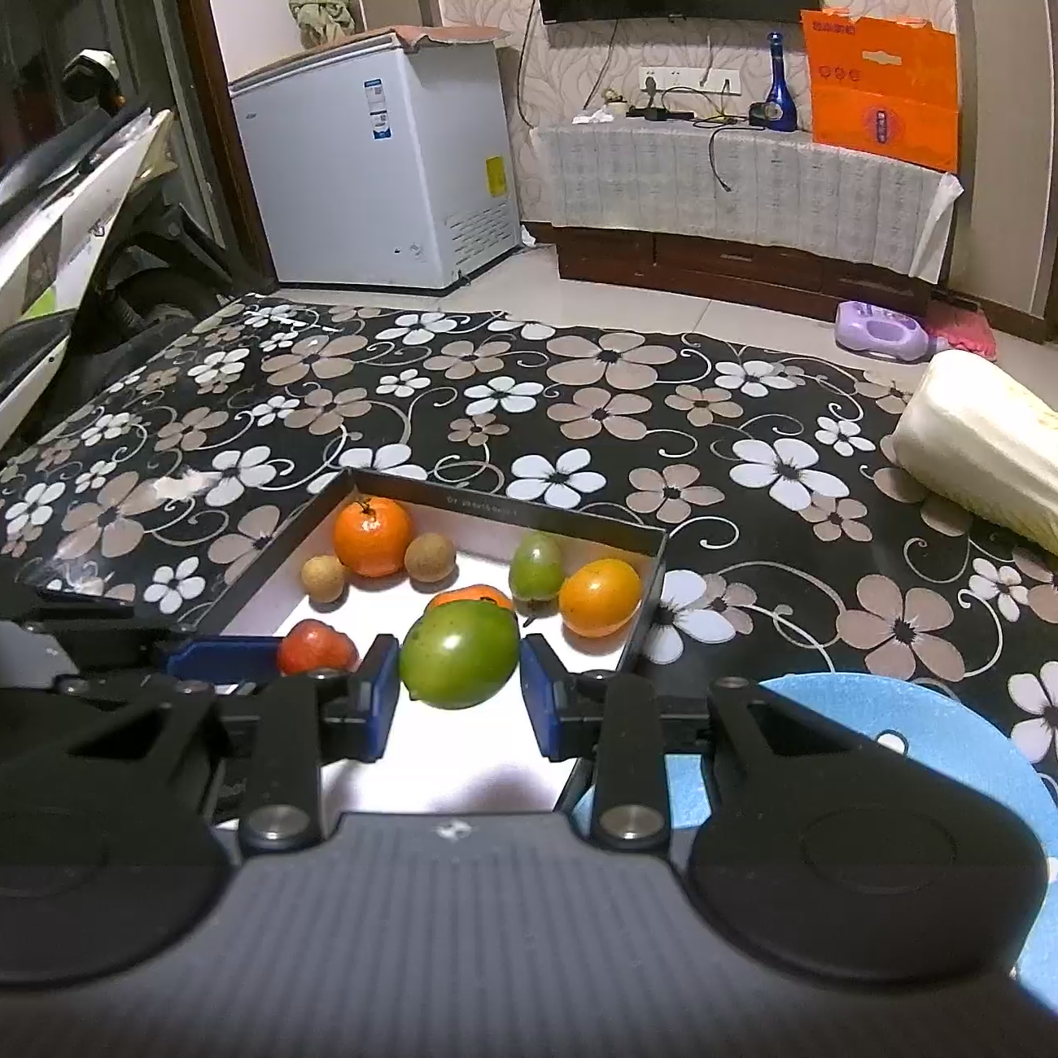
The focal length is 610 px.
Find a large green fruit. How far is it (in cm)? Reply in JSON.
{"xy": [459, 657], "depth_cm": 13.8}
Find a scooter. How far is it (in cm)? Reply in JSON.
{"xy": [23, 269], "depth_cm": 82.3}
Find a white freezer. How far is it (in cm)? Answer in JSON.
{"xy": [381, 154], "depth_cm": 164.1}
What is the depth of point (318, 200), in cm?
188.5
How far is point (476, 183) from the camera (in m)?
1.849
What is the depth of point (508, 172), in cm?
198.2
